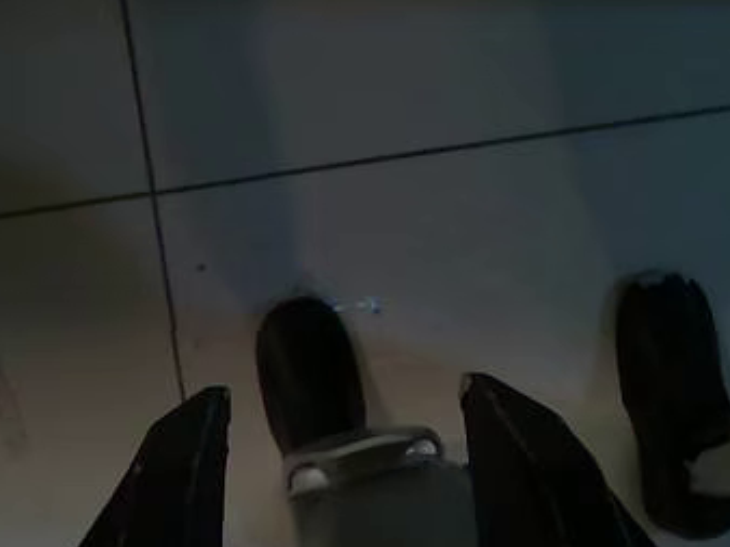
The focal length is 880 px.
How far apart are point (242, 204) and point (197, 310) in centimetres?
8.5

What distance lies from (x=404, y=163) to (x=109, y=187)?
8.60 inches

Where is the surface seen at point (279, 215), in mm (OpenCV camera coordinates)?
(-65, -43, 645)

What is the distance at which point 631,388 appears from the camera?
686 millimetres

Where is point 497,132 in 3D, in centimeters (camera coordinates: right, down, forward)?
(9.6, -10.4, 66.8)

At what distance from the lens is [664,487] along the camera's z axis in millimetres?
682

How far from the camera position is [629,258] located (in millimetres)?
687

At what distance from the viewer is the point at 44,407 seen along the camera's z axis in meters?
0.627

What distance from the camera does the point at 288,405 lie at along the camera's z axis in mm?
631

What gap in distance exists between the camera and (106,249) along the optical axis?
0.630 metres

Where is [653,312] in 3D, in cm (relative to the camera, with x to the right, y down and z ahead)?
(21.2, 3.0, 67.8)

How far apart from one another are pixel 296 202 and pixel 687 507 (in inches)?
14.61

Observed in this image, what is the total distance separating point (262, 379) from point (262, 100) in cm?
20.5

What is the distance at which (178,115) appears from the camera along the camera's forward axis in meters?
0.633

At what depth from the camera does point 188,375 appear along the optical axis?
2.108 ft

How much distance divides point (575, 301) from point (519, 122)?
0.141 meters

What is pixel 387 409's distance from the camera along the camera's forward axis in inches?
26.14
